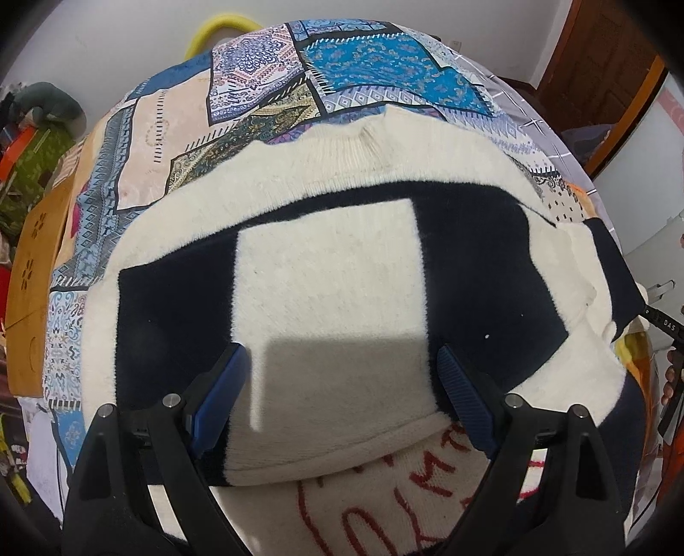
which farther the sweater located at (329,274) vs point (417,425): sweater located at (329,274)
which farther point (480,377) vs point (277,423): point (277,423)
which farther point (370,364) vs point (331,165): point (331,165)
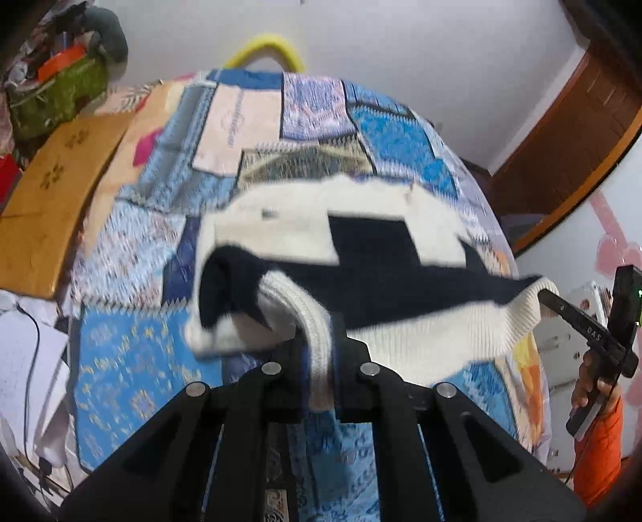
which farther point (323,382) vs point (163,332): point (163,332)
which farther point (358,107) vs point (331,257): point (358,107)
which farther point (115,275) vs the patchwork quilt located at (133,361): point (115,275)
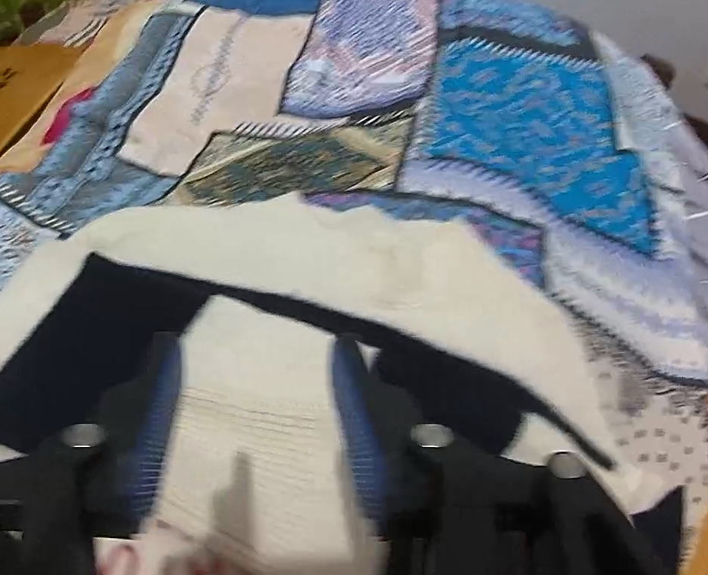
which farther point (630,244) vs the folded cuff located at (244,555): point (630,244)
which farther point (454,396) vs point (23,183): point (23,183)
which farther point (238,58) vs point (247,510): point (238,58)
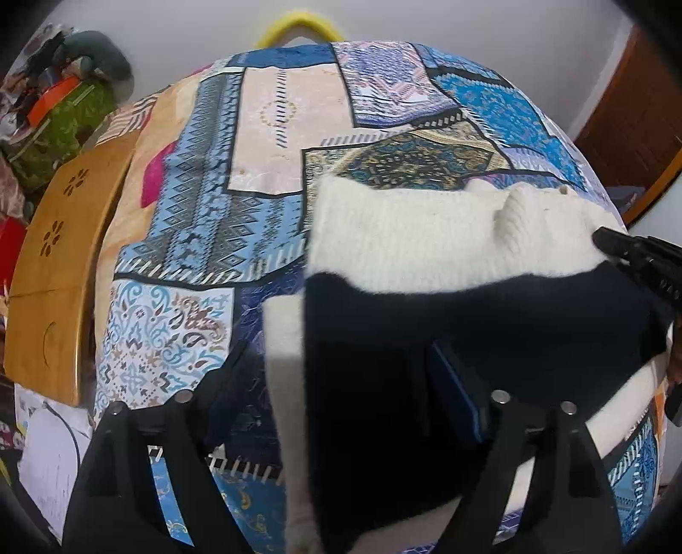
which farther the patchwork bedspread located at (264,141) vs point (248,449): patchwork bedspread located at (264,141)
which farther point (421,283) vs point (324,81): point (324,81)
which farther point (211,386) vs point (467,109): point (467,109)
